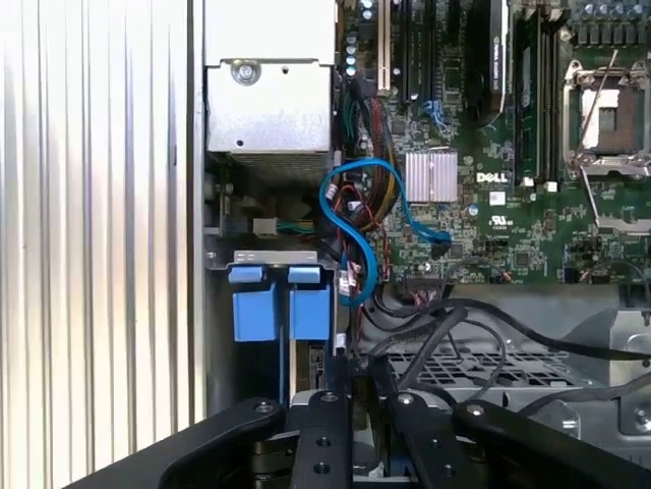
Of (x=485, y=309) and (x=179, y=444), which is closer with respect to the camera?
(x=179, y=444)

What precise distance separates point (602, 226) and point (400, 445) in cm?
34.3

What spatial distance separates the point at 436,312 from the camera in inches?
13.37

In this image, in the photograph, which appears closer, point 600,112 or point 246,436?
point 246,436

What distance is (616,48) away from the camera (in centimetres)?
33.2

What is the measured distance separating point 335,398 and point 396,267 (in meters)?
0.23

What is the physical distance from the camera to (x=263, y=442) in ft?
0.34

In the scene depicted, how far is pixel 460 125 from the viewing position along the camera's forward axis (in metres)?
0.34

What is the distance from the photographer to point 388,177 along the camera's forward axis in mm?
319

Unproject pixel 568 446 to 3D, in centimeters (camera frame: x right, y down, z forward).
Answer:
(5.5, 4.4, 8.9)

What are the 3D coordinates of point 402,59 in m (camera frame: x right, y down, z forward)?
(0.064, -0.158, 0.332)

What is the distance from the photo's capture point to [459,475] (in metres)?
0.08

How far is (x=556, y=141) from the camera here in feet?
1.08

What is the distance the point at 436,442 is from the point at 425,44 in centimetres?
33.0

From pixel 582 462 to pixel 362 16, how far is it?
1.116ft

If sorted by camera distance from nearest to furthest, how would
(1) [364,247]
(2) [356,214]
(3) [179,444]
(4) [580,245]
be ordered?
(3) [179,444]
(1) [364,247]
(2) [356,214]
(4) [580,245]

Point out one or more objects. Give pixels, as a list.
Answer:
- thin blue cable (351, 229)

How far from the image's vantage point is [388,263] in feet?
1.11
